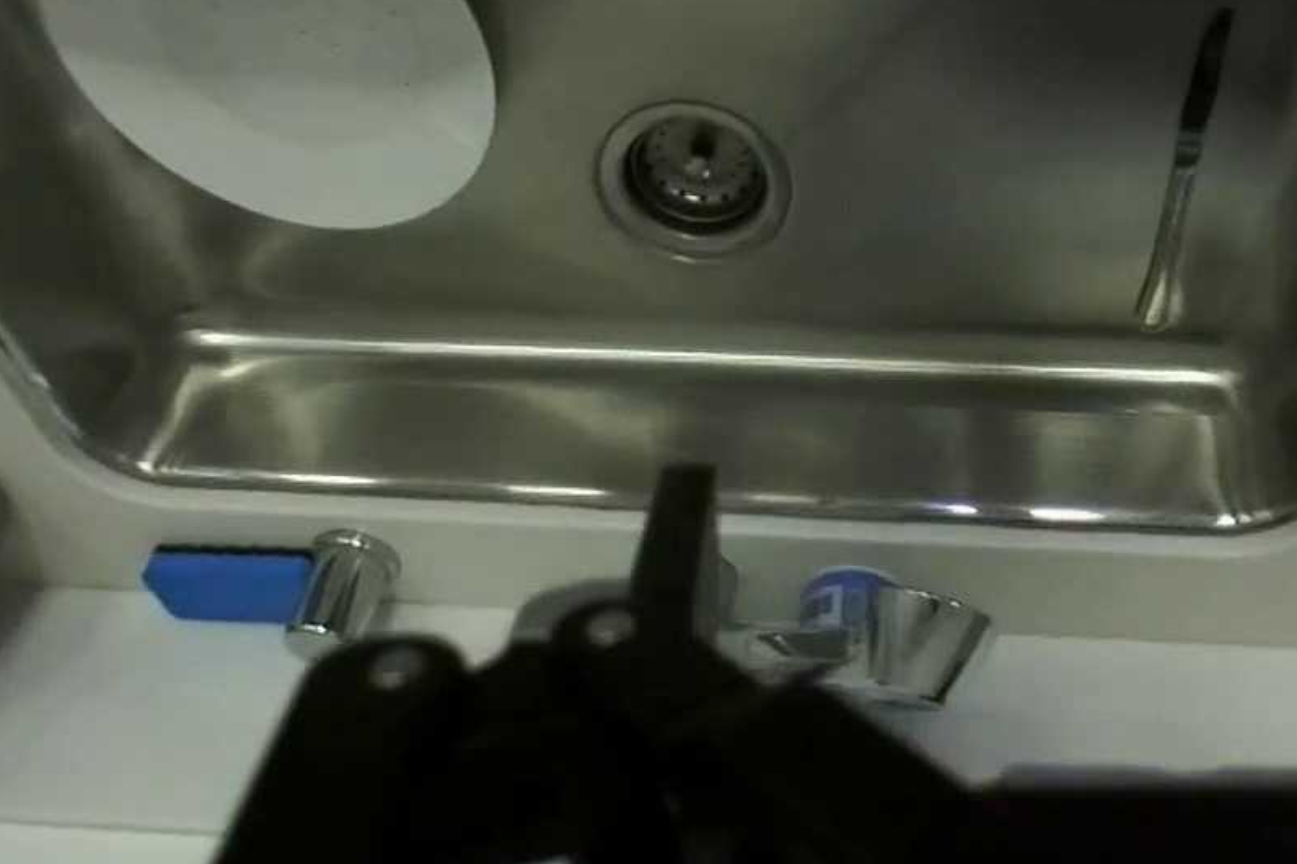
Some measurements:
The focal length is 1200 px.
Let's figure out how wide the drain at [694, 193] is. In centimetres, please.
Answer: 11.1
